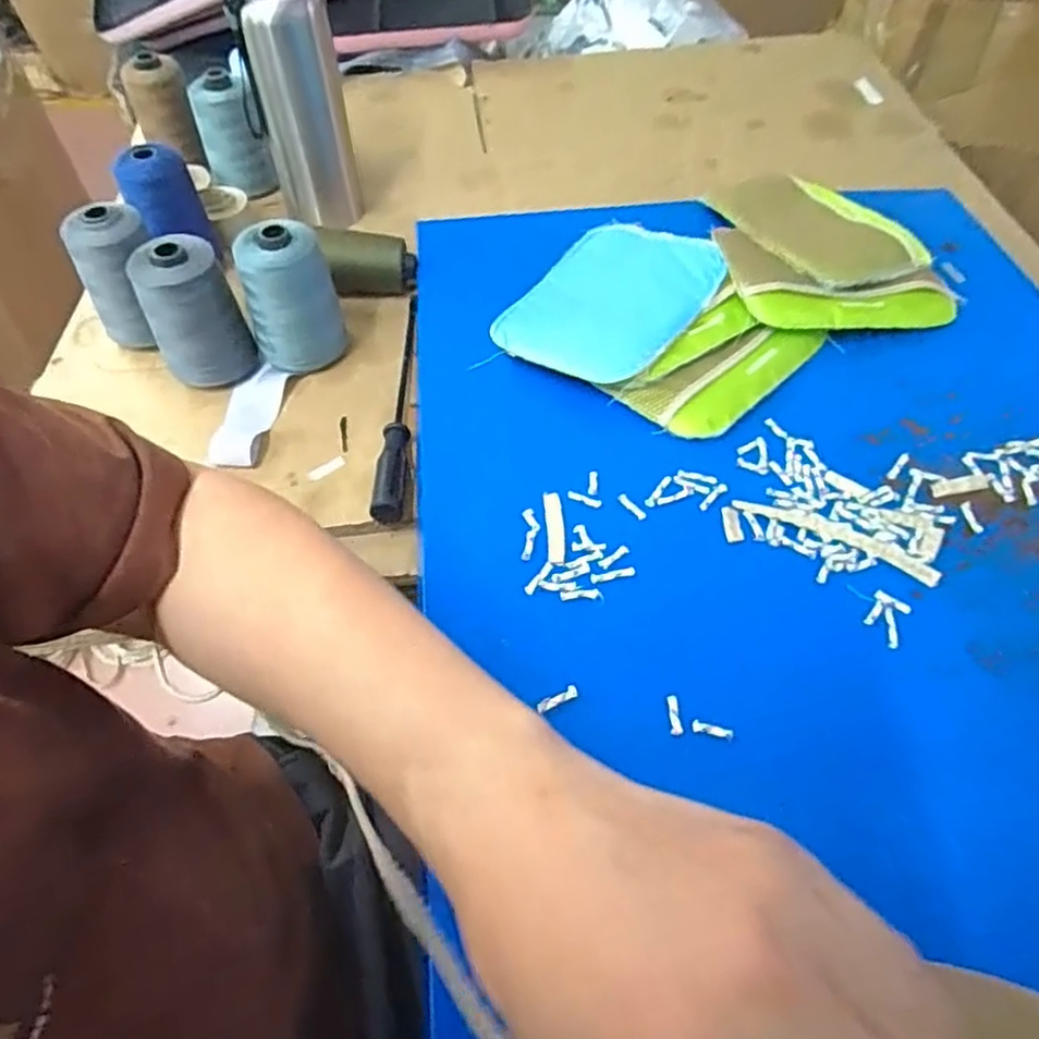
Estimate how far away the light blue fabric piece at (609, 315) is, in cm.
61.0
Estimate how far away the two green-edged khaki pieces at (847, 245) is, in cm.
65.4
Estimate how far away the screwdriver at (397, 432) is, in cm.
59.3
